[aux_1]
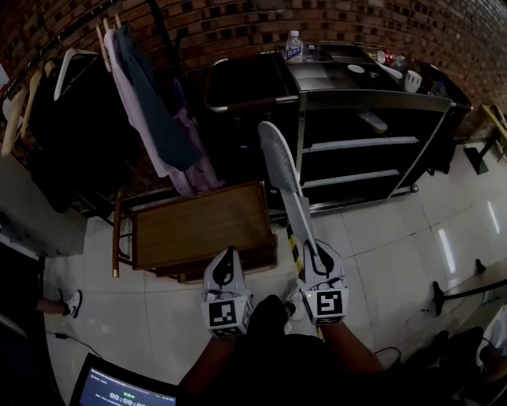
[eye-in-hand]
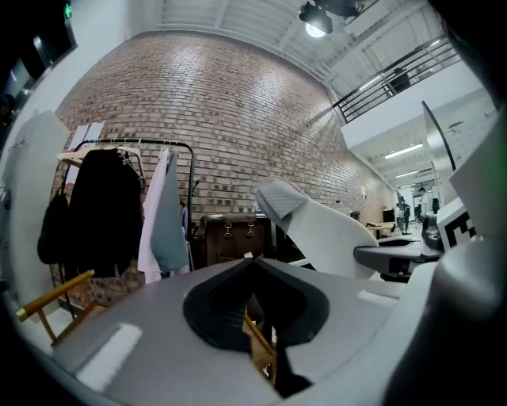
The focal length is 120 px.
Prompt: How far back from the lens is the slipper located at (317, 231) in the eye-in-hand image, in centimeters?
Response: 21.0 centimetres

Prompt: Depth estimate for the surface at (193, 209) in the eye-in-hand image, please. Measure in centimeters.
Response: 85.1 centimetres

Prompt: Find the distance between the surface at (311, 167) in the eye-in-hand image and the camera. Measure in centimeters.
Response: 149.5 centimetres

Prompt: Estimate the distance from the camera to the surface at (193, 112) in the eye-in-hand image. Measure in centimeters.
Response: 94.1 centimetres

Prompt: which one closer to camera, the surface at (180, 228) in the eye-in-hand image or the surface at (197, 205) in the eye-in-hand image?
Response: The surface at (180, 228) in the eye-in-hand image

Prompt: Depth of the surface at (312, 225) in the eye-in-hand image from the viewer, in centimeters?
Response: 21.8 centimetres

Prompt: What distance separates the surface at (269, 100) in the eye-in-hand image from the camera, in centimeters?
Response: 141.2 centimetres

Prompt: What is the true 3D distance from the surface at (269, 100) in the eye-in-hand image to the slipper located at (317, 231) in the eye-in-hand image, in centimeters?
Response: 193.2 centimetres

